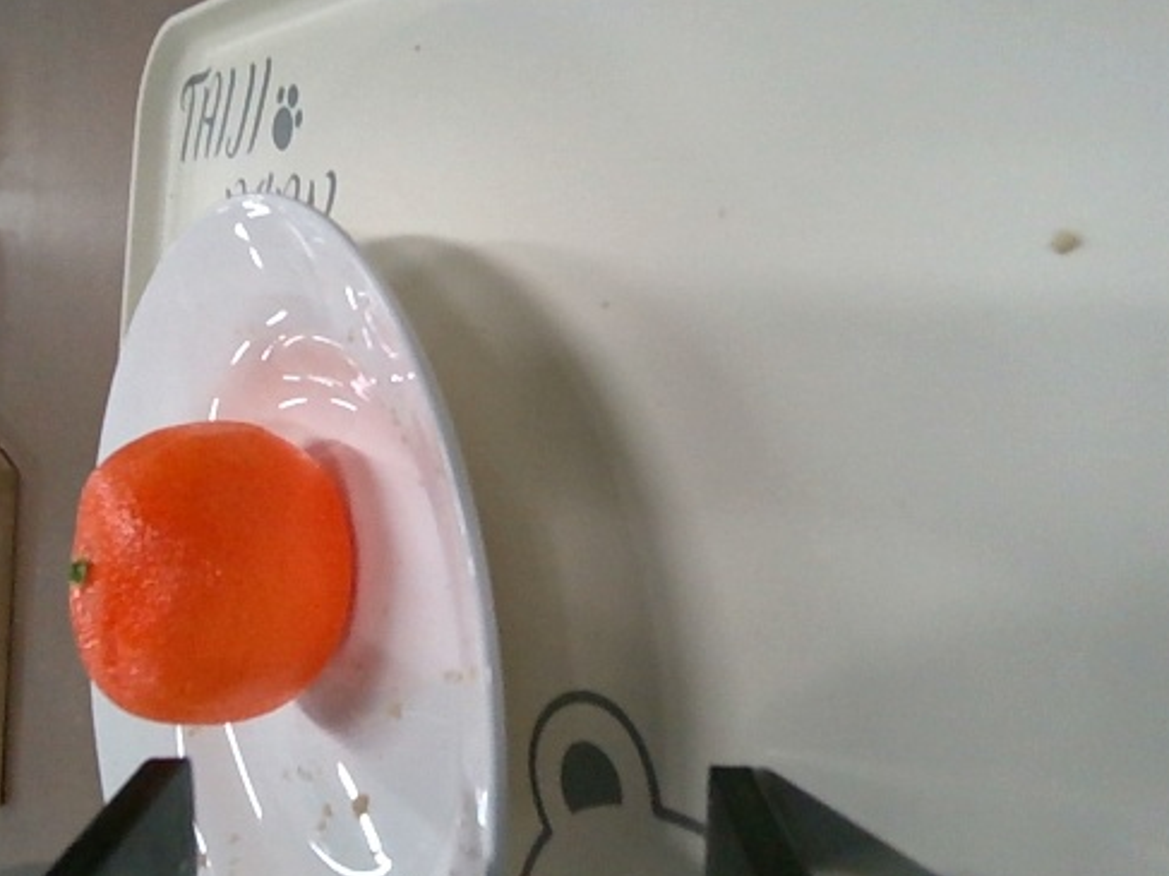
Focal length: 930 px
Judging by the image, how wide do you think the orange seen at (x=212, y=555) is (cm)?
6.2

Measure the white plate seen at (x=351, y=807) to the orange seen at (x=212, y=555), straight line. In cm, please.
7.2

